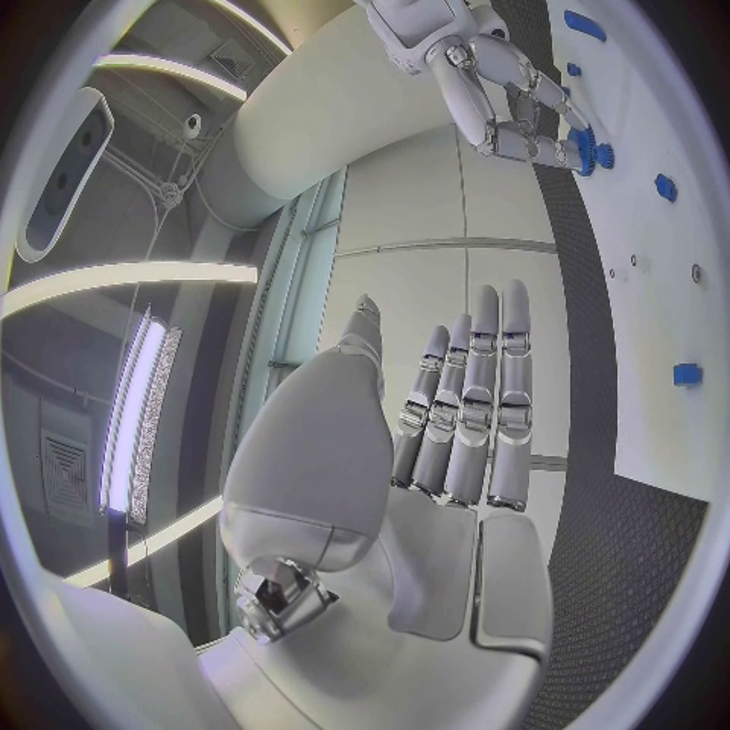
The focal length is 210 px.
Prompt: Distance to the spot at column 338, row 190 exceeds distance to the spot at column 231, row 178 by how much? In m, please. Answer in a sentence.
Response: It's 0.67 meters farther away.

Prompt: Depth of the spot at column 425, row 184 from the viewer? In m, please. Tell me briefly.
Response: About 1.17 meters from the camera.

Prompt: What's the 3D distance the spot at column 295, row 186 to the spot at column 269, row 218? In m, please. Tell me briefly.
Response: Roughly 0.50 meters in a straight line.

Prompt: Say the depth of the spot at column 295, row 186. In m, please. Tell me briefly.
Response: Estimated at 1.38 meters.

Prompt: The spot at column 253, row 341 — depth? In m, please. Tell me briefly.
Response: Around 1.68 meters.

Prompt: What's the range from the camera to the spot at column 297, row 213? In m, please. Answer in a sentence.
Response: It's about 1.79 meters away.

